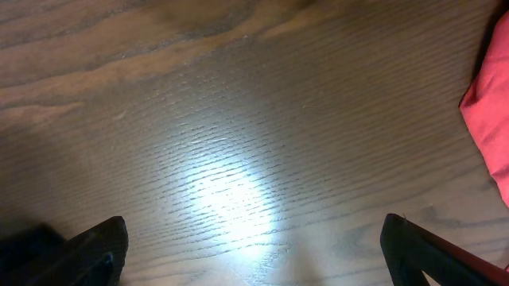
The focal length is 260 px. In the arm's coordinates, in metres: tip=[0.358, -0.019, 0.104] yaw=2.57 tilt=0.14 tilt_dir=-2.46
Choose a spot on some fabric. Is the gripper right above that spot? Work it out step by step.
Fabric: pixel (485, 102)
Going straight down, the gripper lands at: (246, 142)
Gap right in the image ≈ 0.180 m
Gap up in the image ≈ 0.034 m
Image right, in the arm's axes = (cos(yaw), sin(yaw)) = (cos(2.57), sin(2.57)) = (-0.841, 0.541)
Image up, in the arm's axes = (-sin(yaw), cos(yaw)) = (-0.541, -0.841)
Move = gap right × image right + gap up × image up = 0.180 × (-0.841, 0.541) + 0.034 × (-0.541, -0.841) = (-0.170, 0.069) m
New position = tip + move = (0.358, -0.019) + (-0.170, 0.069) = (0.188, 0.050) m
Distance to move = √((-0.170)² + 0.069²) = 0.183 m
Lined up (within 0.02 m)? 0.183 ≥ 0.02, so no
